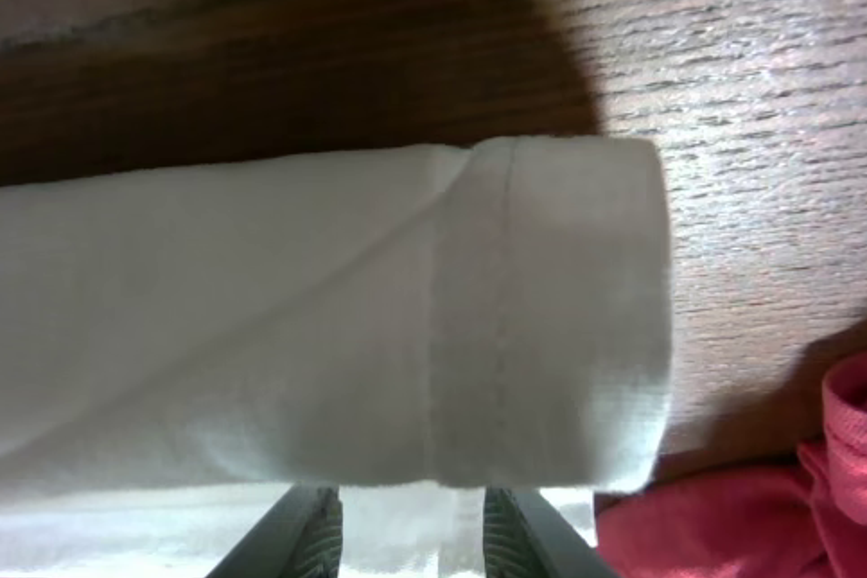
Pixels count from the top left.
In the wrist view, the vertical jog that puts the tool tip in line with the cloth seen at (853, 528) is 1.4 inches down.
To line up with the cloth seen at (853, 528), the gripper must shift right.
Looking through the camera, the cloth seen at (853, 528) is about 5.2 inches away.
